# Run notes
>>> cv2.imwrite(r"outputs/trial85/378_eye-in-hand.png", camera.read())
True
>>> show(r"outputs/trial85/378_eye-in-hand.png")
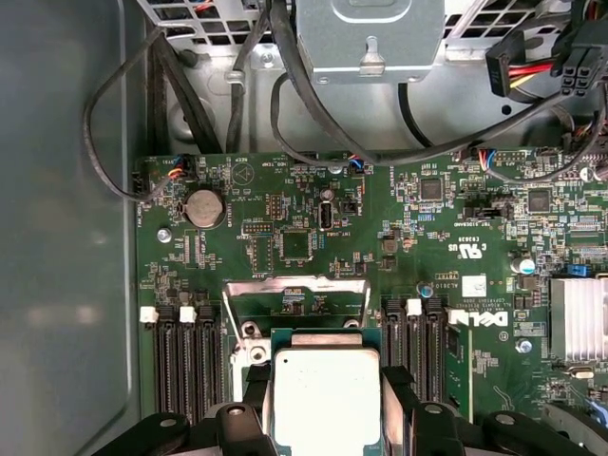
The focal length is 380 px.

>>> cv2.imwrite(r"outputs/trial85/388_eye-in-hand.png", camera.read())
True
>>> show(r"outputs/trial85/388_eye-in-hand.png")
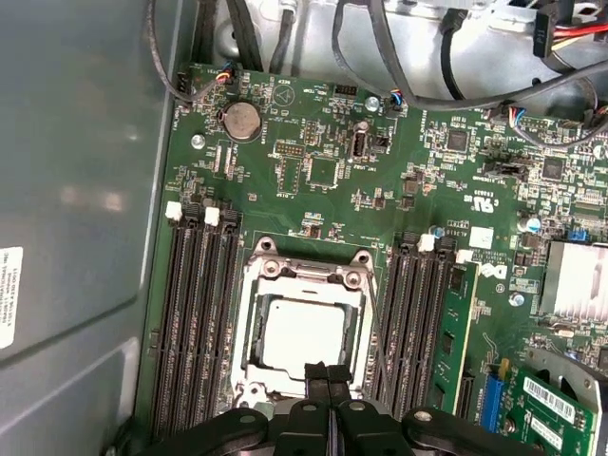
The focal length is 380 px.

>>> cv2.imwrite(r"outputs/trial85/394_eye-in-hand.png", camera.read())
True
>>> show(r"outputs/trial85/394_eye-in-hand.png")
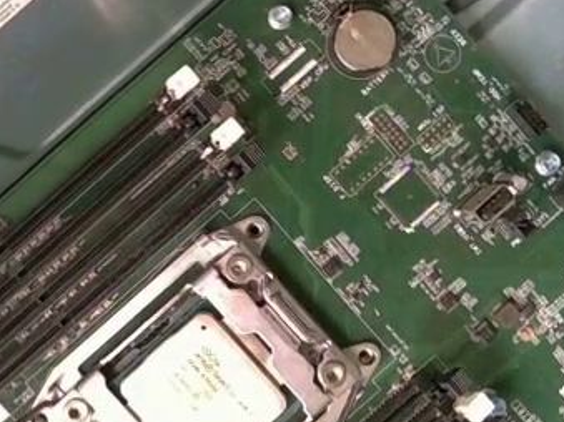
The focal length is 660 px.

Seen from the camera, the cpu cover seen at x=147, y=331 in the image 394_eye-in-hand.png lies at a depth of 210 mm.
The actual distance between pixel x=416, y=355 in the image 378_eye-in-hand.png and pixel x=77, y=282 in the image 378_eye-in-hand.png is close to 169 mm.
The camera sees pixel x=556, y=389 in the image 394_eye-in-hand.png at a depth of 233 mm.
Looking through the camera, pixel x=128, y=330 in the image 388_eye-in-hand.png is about 198 mm away.
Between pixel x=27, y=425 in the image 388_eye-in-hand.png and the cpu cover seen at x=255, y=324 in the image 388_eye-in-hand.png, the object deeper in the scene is the cpu cover seen at x=255, y=324 in the image 388_eye-in-hand.png.
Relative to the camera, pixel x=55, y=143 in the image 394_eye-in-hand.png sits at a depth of 207 mm.
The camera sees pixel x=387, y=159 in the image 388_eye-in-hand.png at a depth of 215 mm.
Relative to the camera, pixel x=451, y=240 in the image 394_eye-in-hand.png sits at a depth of 227 mm.
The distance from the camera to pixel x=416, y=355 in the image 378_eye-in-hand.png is 200 mm.
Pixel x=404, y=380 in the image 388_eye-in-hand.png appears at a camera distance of 216 mm.
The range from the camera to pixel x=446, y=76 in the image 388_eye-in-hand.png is 217 mm.
